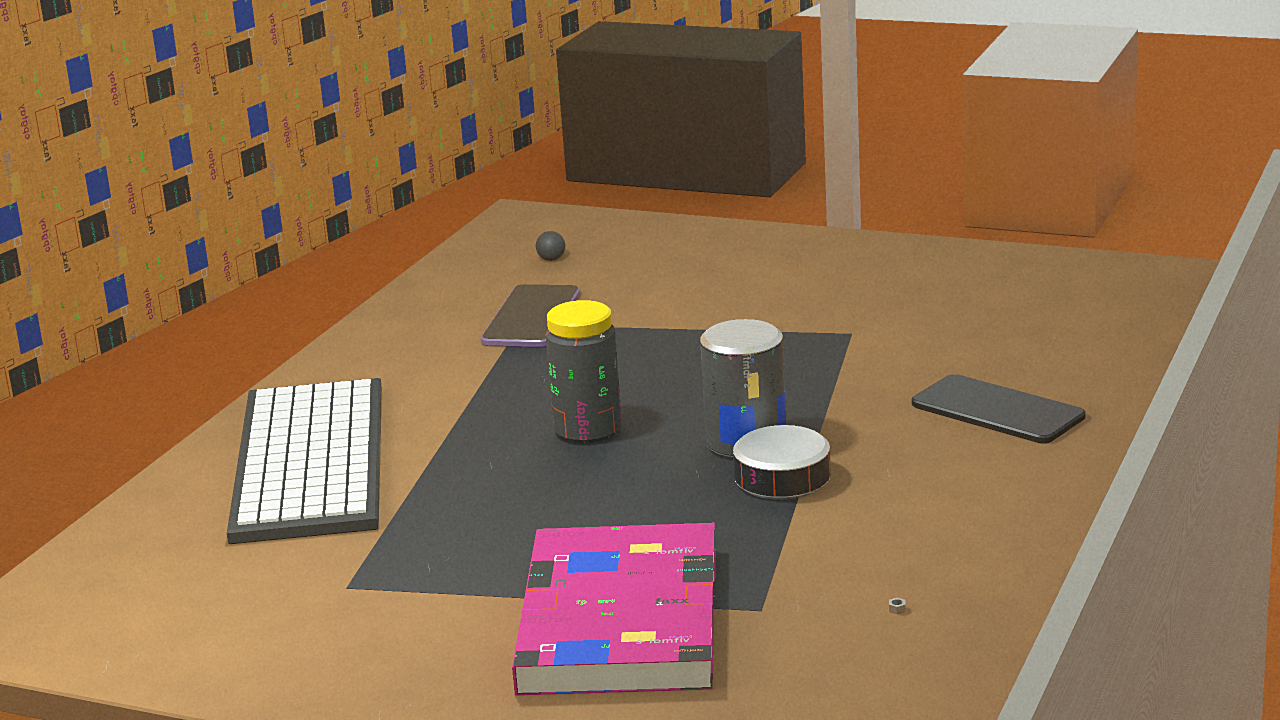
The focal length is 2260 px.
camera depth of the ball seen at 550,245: 251 cm
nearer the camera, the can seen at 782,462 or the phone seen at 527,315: the can
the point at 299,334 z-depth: 474 cm
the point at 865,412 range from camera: 212 cm
